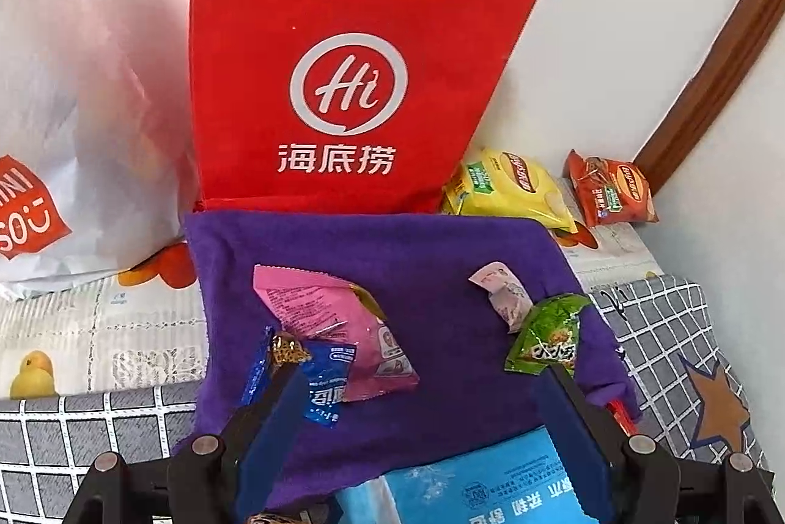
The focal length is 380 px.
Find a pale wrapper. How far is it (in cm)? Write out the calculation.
Position in the image: (501, 292)
Opposite edges: (491, 305), (521, 283)
Span in the image = sqrt((521 - 491)**2 + (305 - 283)**2) = 37 px
Real span ~ 3.6 cm
Depth = focal length * real span / span in the image = 380 * 3.6 / 37 = 37.0 cm
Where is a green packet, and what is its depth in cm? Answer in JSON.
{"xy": [546, 335], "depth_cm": 30.5}
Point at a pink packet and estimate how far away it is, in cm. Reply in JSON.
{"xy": [332, 323], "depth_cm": 22.6}
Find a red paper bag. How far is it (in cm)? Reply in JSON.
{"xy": [345, 78], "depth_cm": 23.2}
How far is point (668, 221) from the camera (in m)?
0.600
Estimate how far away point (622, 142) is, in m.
0.558
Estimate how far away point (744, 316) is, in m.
0.461
